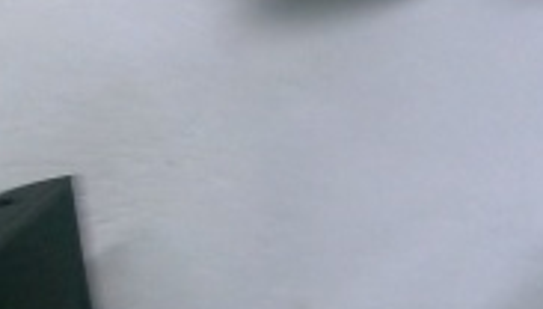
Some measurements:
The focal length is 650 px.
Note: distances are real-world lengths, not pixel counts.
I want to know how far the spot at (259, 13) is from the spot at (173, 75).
about 0.022m
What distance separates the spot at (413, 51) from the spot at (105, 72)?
about 0.058m
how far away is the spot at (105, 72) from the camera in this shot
about 0.124m
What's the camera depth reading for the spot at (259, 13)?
about 0.132m
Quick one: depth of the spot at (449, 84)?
about 0.121m
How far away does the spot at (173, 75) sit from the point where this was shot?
about 0.124m
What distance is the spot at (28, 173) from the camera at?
about 0.113m
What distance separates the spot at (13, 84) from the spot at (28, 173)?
about 0.020m
